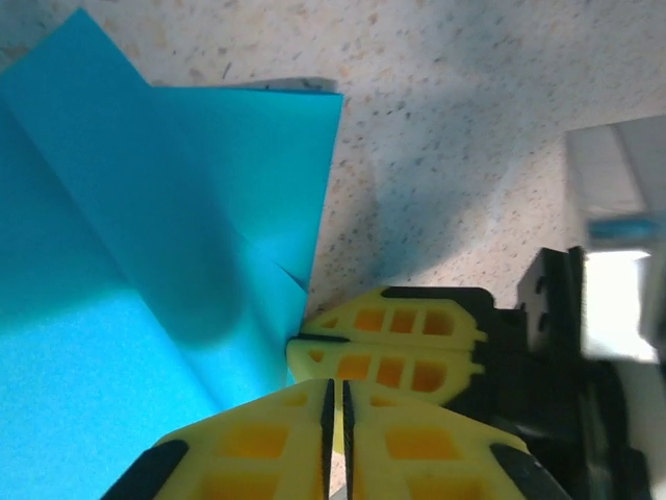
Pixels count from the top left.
Operator: Find the depth of the thin teal-blue paper sheet seen at (x=160, y=208).
Robot: Roughly 9.1 cm
Operator: Move the jaws to point at the thin teal-blue paper sheet seen at (x=160, y=208): how far each way?
Robot: Left by 4.0 cm, up by 4.0 cm
